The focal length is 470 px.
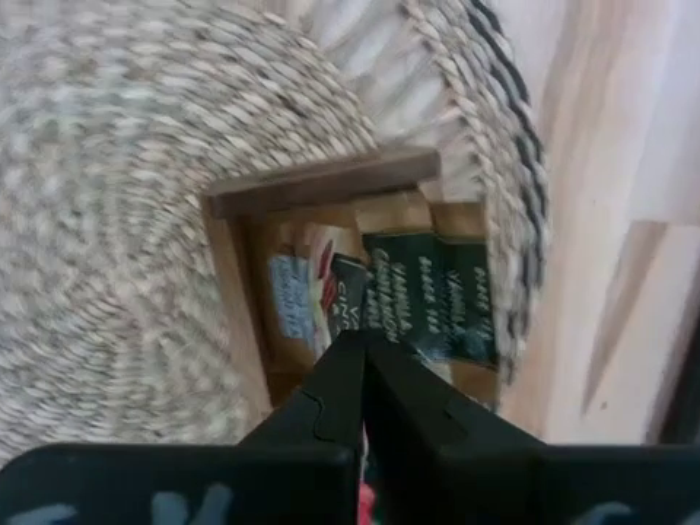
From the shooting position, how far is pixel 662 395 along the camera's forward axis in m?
0.258

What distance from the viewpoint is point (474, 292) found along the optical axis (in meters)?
0.145

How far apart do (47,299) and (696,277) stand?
303 millimetres

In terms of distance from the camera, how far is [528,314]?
23.0 cm

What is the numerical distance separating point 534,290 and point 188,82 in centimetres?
17.7

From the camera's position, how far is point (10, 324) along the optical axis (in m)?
0.191

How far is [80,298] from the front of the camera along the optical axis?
19.3 cm

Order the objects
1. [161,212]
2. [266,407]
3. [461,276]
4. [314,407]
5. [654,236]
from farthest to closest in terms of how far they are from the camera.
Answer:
[654,236], [161,212], [266,407], [461,276], [314,407]

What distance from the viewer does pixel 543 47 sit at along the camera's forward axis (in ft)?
0.665

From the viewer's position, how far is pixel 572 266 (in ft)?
0.756

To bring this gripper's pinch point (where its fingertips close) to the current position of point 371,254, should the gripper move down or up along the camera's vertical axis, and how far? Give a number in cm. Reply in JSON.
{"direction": "up", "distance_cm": 2.2}

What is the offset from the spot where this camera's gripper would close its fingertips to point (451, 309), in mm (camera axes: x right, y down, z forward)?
(28, -5, 37)

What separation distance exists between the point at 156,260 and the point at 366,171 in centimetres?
10.6

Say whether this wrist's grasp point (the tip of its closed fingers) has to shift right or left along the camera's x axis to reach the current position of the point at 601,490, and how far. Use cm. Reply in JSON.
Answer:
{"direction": "right", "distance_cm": 1.7}

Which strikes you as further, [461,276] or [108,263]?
[108,263]

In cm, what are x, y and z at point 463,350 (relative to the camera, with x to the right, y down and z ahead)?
(3.5, 2.8, 15.0)

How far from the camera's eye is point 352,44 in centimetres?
18.8

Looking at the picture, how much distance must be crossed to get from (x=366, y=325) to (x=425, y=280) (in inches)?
0.95

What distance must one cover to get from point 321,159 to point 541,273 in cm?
11.5

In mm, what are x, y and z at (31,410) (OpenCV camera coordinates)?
(-145, 67, 202)

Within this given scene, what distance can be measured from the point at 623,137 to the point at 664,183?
31 mm

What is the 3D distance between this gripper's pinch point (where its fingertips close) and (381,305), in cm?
4.1

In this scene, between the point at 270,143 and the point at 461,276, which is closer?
the point at 461,276

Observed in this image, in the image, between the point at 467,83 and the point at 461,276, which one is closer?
the point at 461,276

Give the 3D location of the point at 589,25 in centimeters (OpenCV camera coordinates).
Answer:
(9.9, -9.9, 20.4)

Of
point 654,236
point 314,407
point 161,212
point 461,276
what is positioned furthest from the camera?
point 654,236

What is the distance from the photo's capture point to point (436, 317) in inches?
5.80
